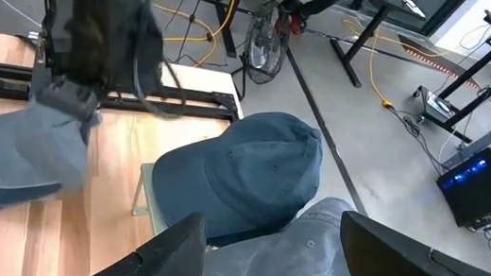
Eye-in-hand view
the stand seen at column 147, row 193 horizontal offset from tool tip (centimetres; count right as positive): -15.2
the stand seen at column 147, row 193 distance along gripper axis (centimetres): 28.8
